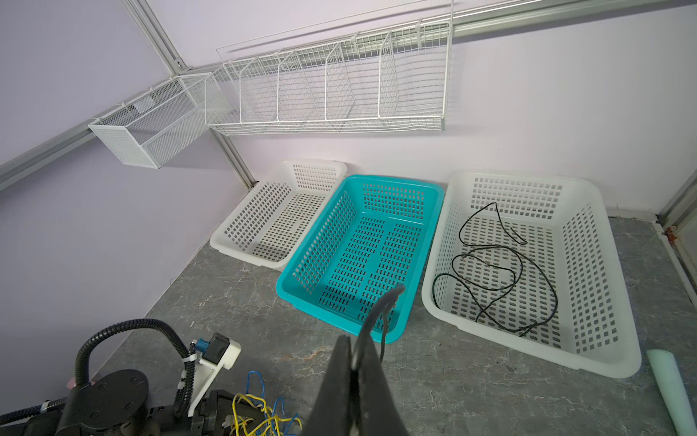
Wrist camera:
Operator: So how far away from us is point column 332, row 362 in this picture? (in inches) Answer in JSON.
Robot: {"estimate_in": 3.1}
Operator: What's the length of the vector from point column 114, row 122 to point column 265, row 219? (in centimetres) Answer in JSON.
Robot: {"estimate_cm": 41.2}
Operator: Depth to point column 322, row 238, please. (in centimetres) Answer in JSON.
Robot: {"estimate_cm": 58.5}
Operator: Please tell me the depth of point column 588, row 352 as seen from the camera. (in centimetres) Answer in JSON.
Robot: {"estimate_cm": 35.9}
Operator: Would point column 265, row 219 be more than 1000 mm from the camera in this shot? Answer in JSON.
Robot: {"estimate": false}
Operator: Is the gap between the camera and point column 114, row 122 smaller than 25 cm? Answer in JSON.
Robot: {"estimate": false}
